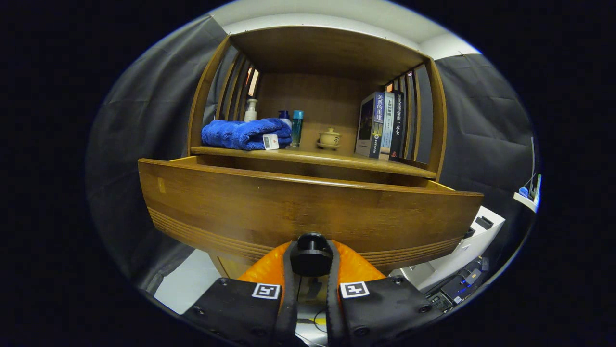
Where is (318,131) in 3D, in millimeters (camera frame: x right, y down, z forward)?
(27, -226, 621)

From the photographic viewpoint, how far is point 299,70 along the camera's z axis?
0.508 metres

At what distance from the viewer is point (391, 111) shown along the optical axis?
40.8 centimetres

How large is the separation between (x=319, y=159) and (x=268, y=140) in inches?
5.03

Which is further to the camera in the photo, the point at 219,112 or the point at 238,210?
the point at 219,112

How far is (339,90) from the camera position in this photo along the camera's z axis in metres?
0.561

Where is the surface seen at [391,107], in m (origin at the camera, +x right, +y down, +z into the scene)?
(0.251, -0.264, 0.404)

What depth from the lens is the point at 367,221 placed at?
0.150 meters

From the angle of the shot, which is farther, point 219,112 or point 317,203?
point 219,112

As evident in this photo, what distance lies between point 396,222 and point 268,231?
5.47 inches

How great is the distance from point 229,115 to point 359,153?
18.57 inches

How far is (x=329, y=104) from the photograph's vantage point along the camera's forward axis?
0.583 m

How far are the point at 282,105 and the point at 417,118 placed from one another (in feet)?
1.695

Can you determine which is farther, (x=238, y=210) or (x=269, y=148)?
(x=269, y=148)

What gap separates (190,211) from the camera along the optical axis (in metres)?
0.152

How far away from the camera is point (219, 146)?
0.954 ft

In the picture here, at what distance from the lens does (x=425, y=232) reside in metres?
0.155
